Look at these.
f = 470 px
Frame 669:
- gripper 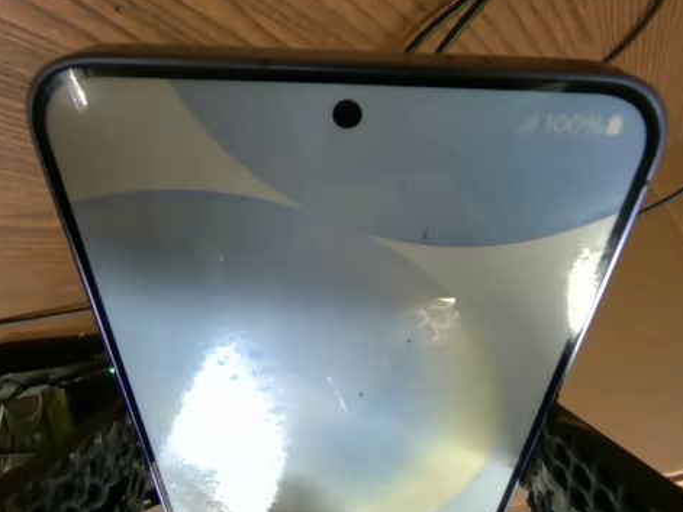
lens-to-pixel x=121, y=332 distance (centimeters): 7.6
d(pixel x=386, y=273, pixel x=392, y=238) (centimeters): 0.6
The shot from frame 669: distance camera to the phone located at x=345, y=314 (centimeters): 7.4
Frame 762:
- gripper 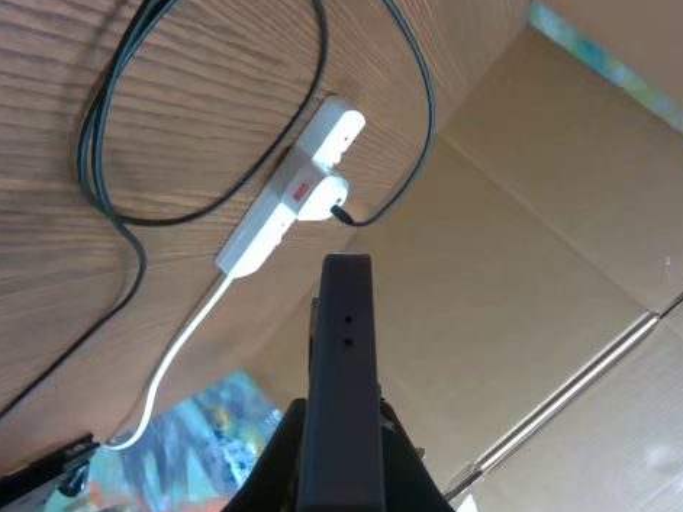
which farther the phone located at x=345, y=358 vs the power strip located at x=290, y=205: power strip
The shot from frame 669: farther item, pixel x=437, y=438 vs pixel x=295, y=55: pixel x=437, y=438
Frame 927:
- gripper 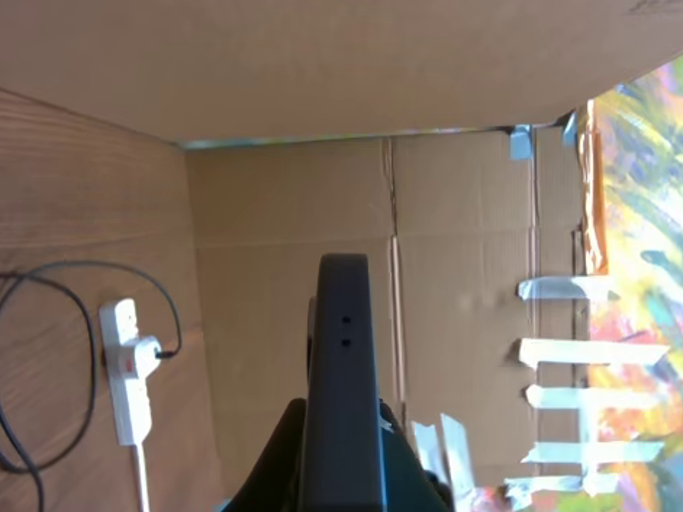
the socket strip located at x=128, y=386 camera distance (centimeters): 65.5
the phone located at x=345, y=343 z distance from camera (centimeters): 9.2
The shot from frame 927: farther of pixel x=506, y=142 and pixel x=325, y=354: pixel x=506, y=142
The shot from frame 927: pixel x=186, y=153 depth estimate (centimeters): 100.7
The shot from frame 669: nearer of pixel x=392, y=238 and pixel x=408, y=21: pixel x=392, y=238
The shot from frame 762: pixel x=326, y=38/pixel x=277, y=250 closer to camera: pixel x=326, y=38
